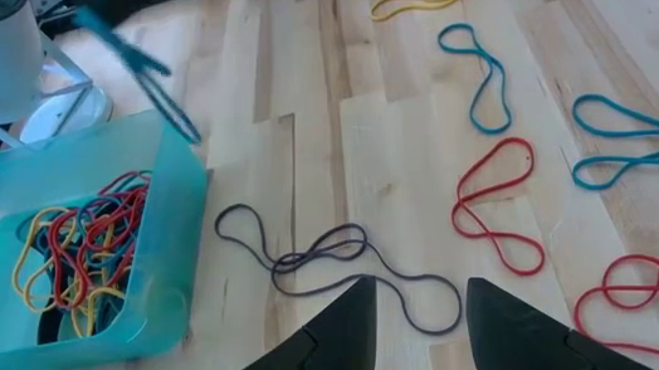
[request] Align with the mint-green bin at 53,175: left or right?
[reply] Left
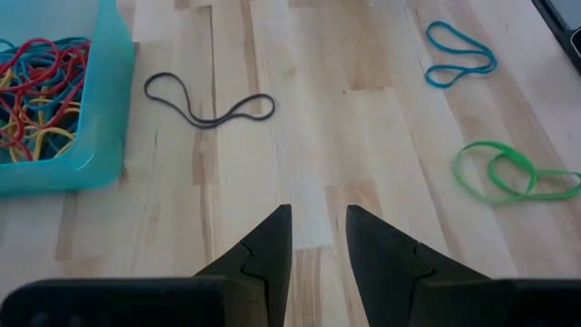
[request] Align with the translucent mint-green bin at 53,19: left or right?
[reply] Left
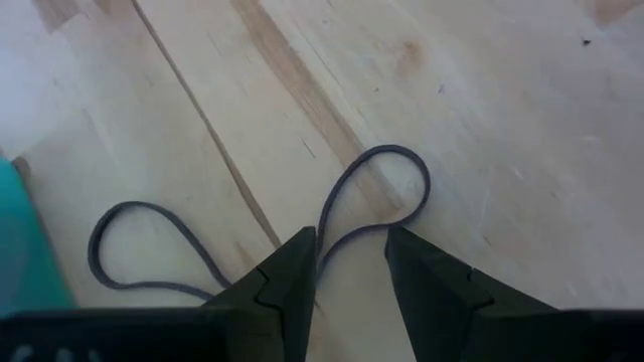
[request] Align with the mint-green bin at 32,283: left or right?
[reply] Left
